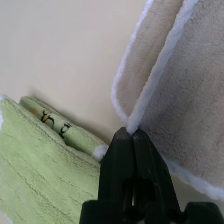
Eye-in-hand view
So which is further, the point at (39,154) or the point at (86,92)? The point at (86,92)
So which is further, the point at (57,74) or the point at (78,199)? The point at (57,74)
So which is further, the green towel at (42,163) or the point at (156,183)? The green towel at (42,163)
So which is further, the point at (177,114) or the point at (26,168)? The point at (26,168)
